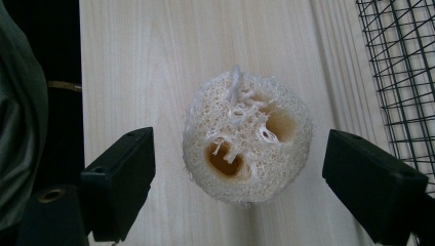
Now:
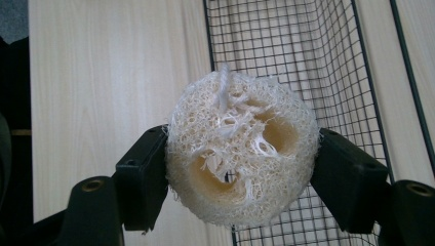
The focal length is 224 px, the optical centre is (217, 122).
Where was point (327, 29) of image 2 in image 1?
out of view
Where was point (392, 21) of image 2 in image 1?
out of view
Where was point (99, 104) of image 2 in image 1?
[174, 15]
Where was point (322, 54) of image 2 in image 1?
out of view
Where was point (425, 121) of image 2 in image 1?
out of view
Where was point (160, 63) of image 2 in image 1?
out of view
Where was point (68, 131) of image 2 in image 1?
[131, 54]
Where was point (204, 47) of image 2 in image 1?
out of view
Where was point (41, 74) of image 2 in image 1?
out of view
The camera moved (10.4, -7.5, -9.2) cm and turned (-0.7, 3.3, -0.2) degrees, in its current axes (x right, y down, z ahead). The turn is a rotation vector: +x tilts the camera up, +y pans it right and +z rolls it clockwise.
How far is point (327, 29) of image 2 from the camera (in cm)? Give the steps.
In image 1: out of view, so can't triangulate
Depth by eye ≈ 29.4 cm
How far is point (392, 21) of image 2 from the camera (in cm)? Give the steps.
In image 1: out of view, so can't triangulate
Depth by eye ≈ 29.3 cm
